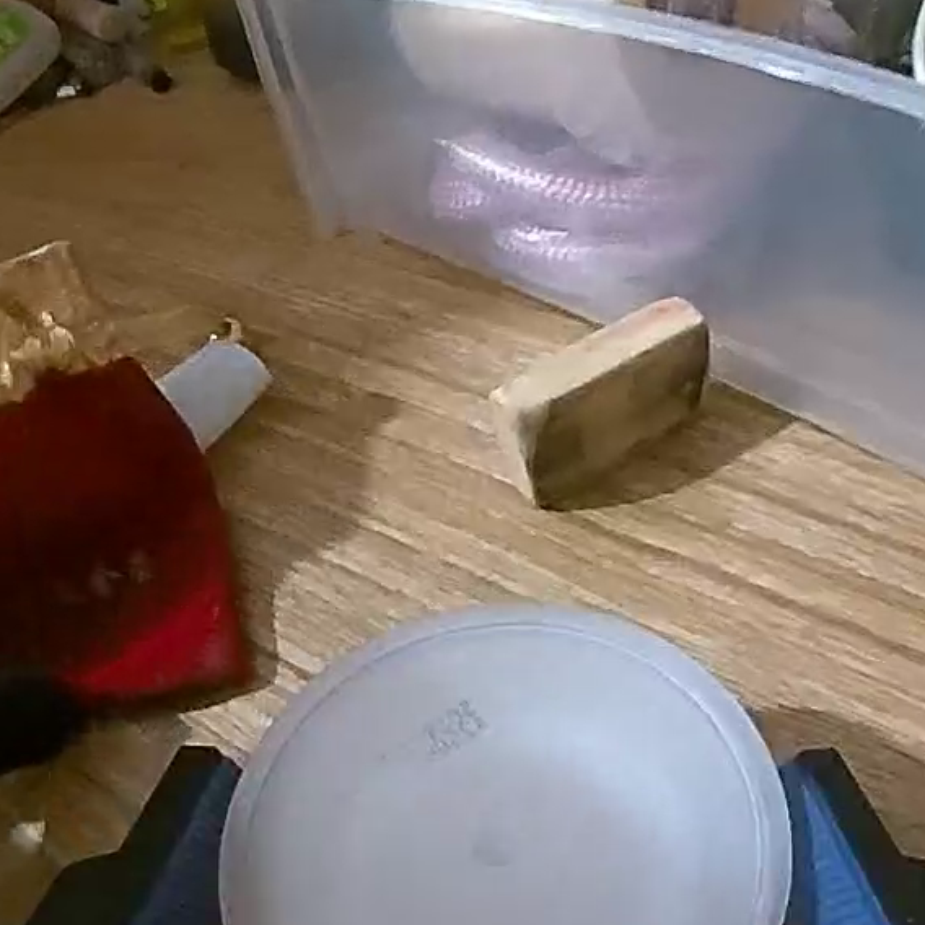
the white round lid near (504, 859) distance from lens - 10.2 cm
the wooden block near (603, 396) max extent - 4.2 cm
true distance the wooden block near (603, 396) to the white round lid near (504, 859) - 8.9 cm
